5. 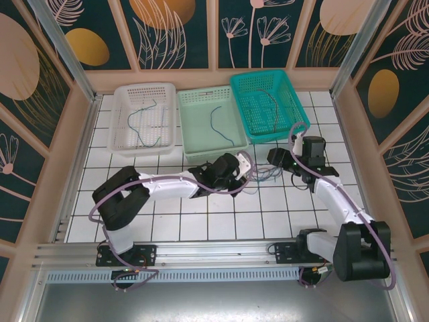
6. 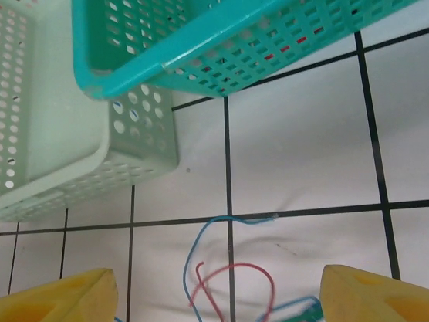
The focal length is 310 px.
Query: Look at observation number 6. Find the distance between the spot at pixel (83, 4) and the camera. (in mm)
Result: approx. 187 millimetres
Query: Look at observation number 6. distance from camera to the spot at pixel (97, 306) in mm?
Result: approx. 79 millimetres
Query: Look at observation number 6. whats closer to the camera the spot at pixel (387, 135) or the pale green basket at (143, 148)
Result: the spot at pixel (387, 135)
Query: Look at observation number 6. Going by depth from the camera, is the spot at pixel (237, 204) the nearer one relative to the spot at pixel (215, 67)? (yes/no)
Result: no
